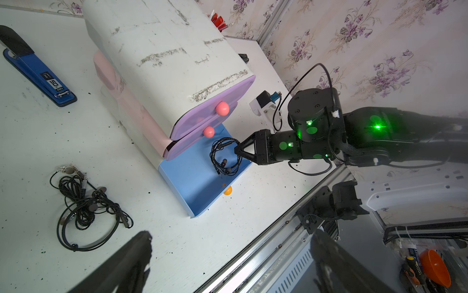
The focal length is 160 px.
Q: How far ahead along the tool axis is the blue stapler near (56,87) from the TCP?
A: About 10.8 in.
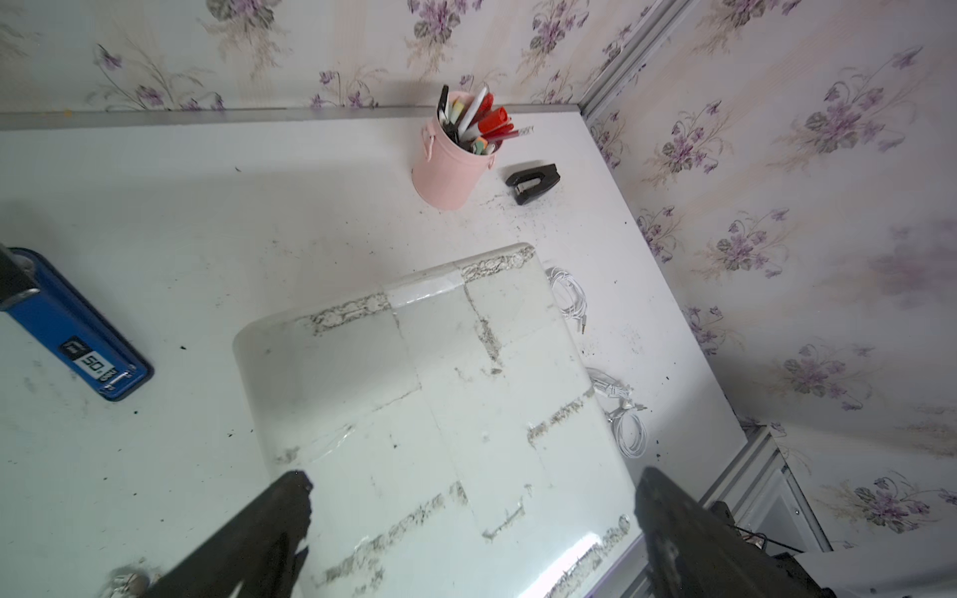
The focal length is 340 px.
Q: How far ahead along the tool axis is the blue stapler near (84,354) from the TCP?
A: About 6.2 in.
